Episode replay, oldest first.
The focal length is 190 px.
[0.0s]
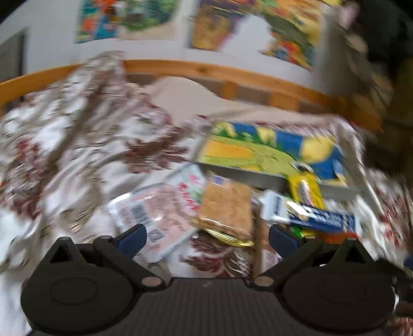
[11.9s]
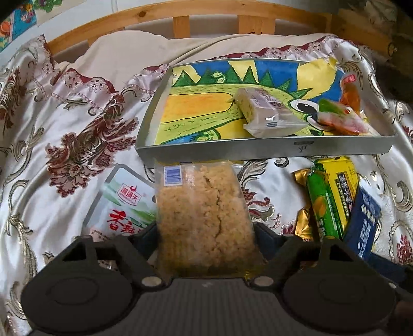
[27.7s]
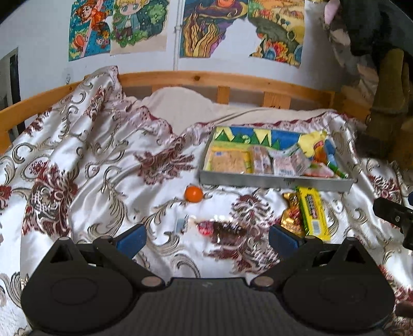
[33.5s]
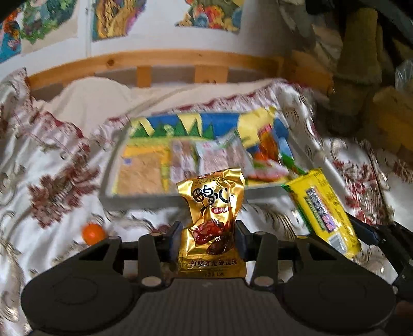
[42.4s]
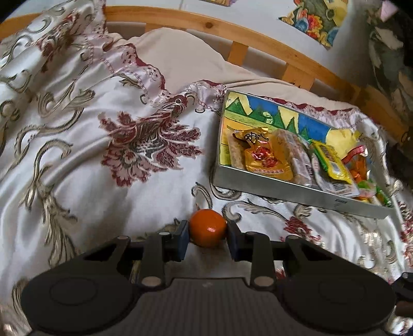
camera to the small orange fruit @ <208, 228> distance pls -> Approximately 14.0 centimetres.
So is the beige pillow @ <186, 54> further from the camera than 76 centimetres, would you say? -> Nope.
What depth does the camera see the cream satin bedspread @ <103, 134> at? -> Around 17.2 centimetres.
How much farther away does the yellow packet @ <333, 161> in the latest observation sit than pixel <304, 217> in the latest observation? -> 4.1 centimetres farther.
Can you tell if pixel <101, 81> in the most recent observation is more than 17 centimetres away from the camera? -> Yep.
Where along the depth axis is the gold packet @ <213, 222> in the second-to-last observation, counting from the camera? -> I'd say 15.6 centimetres.
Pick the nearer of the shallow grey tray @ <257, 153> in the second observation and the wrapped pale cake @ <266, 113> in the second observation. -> Going with the wrapped pale cake.
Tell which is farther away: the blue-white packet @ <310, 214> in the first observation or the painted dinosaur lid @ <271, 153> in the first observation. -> It's the painted dinosaur lid.
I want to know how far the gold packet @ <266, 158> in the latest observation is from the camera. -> It's 24.8 centimetres away.
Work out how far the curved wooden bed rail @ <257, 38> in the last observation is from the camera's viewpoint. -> Looks like 43.8 centimetres.
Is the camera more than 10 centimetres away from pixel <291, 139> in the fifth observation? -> Yep.
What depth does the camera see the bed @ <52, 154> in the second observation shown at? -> It's roughly 19.2 centimetres from the lens.
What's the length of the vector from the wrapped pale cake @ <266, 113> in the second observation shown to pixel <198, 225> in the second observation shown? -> ~11.5 centimetres
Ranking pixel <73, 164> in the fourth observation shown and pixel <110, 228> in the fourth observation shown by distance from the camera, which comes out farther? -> Pixel <73, 164> in the fourth observation shown, it's more distant.
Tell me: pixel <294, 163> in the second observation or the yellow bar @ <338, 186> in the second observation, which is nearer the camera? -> Looks like the yellow bar @ <338, 186> in the second observation.
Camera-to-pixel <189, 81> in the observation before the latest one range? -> Somewhere near 58.6 centimetres.
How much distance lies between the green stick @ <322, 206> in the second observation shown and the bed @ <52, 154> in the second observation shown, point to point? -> I'd say 32.0 centimetres.
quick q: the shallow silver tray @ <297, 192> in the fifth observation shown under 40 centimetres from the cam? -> Yep.
